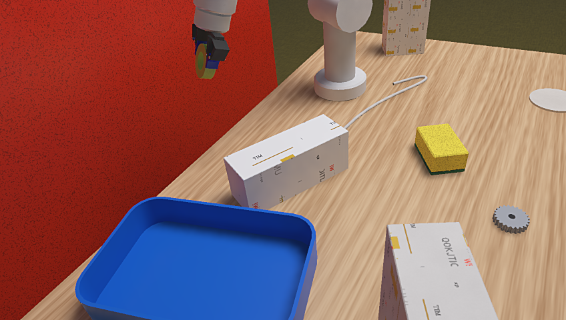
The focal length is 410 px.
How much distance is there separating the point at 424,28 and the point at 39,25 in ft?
2.693

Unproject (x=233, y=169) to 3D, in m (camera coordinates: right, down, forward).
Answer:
(-0.074, 0.014, 0.615)

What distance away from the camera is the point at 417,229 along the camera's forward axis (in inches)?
13.38

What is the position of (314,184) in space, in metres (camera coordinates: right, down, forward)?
(0.052, 0.041, 0.684)

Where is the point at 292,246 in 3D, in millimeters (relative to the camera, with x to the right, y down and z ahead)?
(14, 124, 587)

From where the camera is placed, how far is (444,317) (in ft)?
0.912

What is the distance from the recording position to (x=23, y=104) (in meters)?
0.721

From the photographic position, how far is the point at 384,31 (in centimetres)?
104.5

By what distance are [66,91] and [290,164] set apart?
18.64 inches

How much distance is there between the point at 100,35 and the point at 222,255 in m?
0.528

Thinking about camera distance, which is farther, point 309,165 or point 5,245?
point 5,245

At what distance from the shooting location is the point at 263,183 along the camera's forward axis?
0.618 m

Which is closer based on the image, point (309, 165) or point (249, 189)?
point (249, 189)

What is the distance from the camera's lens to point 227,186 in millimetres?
707

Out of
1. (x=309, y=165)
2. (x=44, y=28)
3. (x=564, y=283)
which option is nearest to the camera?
(x=564, y=283)

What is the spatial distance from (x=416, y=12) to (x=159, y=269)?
806 mm

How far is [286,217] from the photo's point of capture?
22.48 inches

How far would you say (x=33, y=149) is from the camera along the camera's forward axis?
75.5 centimetres

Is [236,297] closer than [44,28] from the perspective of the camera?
Yes

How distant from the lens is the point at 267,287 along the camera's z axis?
0.538 meters

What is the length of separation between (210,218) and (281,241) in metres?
0.114

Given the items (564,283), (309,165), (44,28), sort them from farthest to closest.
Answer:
(44,28)
(309,165)
(564,283)

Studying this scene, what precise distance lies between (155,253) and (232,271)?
0.411 ft
